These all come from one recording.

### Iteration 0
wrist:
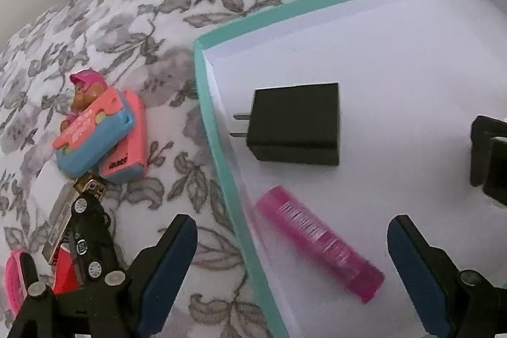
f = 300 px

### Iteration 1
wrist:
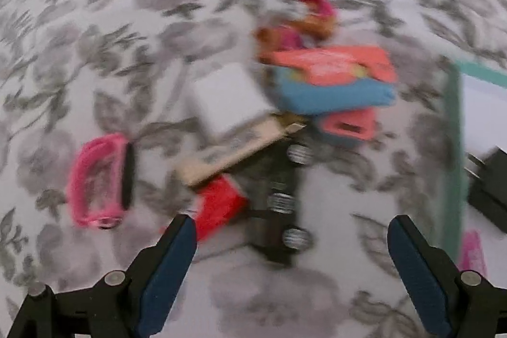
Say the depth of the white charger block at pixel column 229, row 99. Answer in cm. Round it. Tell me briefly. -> Looks like 17 cm.
